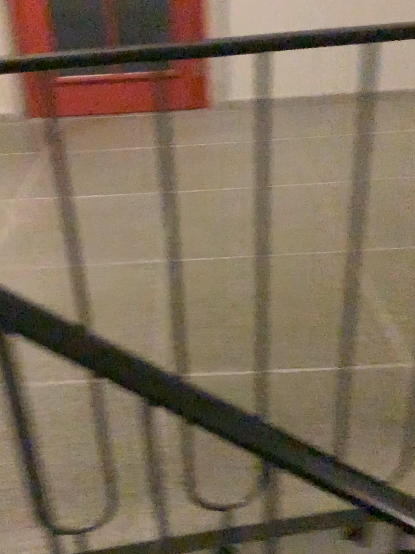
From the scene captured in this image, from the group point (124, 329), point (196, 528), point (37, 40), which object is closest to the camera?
point (196, 528)

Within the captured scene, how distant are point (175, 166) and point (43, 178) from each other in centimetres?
66

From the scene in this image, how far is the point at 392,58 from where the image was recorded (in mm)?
4320

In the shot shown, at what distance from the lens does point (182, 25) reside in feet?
12.7

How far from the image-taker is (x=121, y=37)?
386cm

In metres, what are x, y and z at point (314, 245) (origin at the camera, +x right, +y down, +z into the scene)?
(0.40, -0.12, 2.41)

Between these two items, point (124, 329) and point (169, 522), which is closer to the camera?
point (169, 522)

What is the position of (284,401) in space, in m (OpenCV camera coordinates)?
(0.20, 0.32, 1.63)

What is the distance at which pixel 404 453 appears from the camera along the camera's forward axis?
4.79ft

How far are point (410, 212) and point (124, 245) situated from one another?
3.84 ft

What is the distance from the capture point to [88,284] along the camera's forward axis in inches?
84.7

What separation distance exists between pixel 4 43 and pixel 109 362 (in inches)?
146

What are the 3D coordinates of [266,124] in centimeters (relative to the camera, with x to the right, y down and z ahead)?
(32, -84, 355)

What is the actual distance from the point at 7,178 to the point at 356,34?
8.08 feet

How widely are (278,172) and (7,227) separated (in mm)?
1279

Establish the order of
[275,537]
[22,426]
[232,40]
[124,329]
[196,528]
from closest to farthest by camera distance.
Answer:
[232,40] → [275,537] → [196,528] → [22,426] → [124,329]

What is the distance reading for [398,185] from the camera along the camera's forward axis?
2.90 metres

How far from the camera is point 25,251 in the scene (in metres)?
2.40

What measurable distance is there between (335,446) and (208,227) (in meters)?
1.28

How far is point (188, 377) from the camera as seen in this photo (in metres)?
1.66

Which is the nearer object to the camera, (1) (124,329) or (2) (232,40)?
(2) (232,40)

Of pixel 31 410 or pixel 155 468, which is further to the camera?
pixel 31 410

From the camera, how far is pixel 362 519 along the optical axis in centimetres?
121
